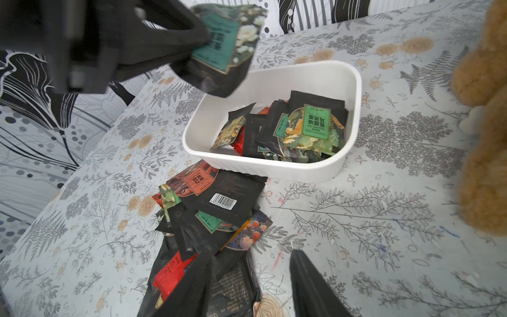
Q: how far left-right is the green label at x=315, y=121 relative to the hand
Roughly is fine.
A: right 9 cm
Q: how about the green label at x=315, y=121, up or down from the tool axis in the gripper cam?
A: up
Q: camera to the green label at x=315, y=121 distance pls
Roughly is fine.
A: roughly 24 cm
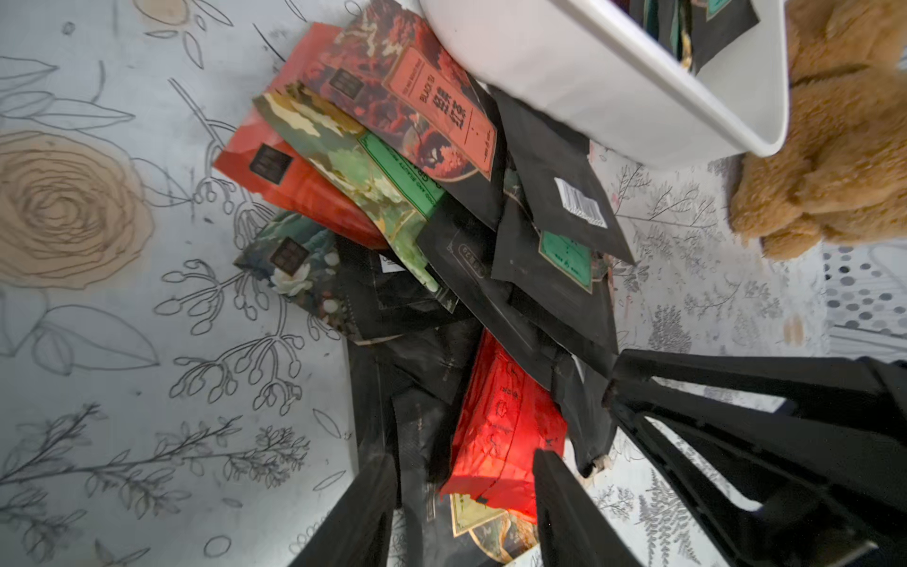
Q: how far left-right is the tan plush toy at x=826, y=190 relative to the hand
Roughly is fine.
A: right 29 cm
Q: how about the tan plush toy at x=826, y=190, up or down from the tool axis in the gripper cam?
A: up
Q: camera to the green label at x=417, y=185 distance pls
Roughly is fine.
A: roughly 11 cm
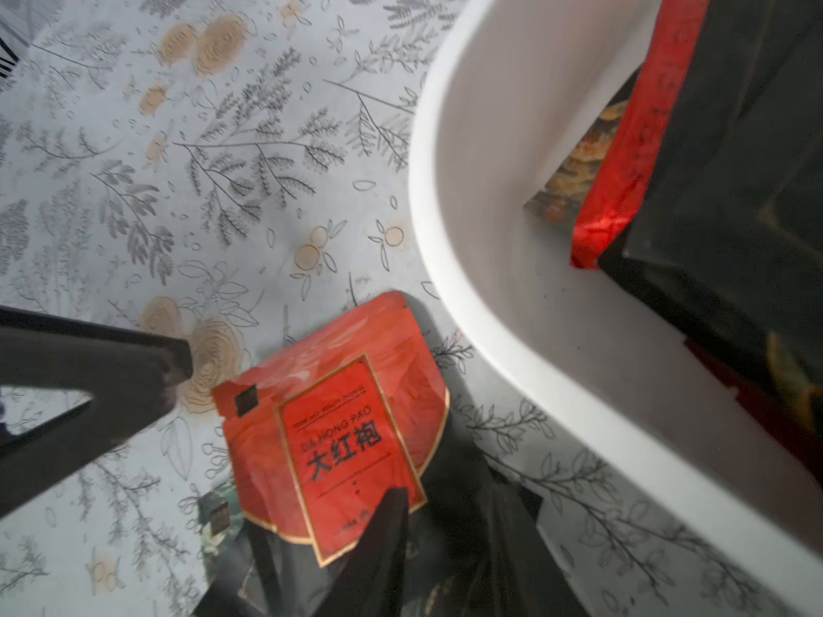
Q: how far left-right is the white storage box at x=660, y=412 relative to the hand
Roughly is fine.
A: right 6 cm
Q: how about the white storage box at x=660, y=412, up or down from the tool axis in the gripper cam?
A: up
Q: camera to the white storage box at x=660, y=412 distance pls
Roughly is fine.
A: roughly 10 cm
